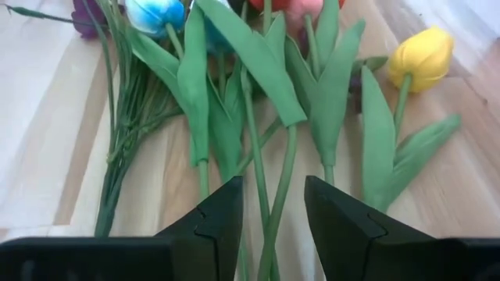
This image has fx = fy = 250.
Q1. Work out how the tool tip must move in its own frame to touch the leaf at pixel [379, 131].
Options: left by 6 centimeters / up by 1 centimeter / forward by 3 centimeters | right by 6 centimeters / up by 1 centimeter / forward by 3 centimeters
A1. right by 6 centimeters / up by 1 centimeter / forward by 3 centimeters

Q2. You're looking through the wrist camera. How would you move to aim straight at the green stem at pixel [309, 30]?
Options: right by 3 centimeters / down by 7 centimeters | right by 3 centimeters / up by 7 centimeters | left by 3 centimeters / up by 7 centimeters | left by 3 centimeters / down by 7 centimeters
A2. right by 3 centimeters / up by 7 centimeters

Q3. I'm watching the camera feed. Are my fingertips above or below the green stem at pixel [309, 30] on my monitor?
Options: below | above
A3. below

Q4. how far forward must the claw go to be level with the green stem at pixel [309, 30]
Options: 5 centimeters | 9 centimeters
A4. 9 centimeters

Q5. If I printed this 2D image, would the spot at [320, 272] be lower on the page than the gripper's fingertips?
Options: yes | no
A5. yes

